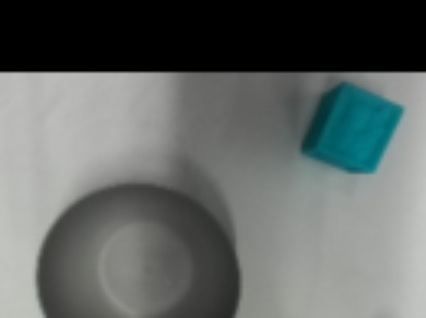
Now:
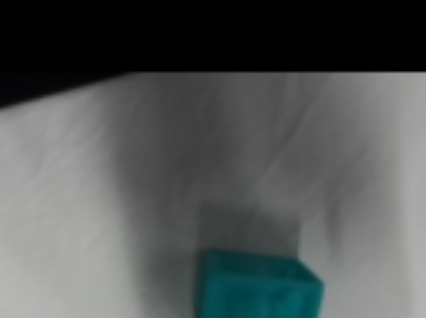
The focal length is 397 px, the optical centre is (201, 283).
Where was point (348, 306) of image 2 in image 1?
[396, 157]
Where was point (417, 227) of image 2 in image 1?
out of view
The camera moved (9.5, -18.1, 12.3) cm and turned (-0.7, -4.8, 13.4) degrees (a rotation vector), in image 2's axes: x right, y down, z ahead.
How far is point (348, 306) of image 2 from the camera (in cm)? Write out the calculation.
Match in image 1: (396, 157)
Lens distortion: small
With the camera's turn undone = (396, 157) rotated by (0.7, 4.8, -13.4) degrees = (402, 98)
Disparity in y = 98 - 306 = -208 px
Pixels from centre = 98 - 283 = -185 px
Depth = (focal length * move down - pixels from centre * move ahead) / disparity = (397 * (-18.1) - (-185) * 12.3) / (-208) = (-7185.7 - (-2275.5)) / (-208) = -4910.2 / (-208) = 23.6 cm
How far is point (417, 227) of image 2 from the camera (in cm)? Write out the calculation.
Match in image 1: out of view, so can't triangulate
Depth ~ 22.3 cm
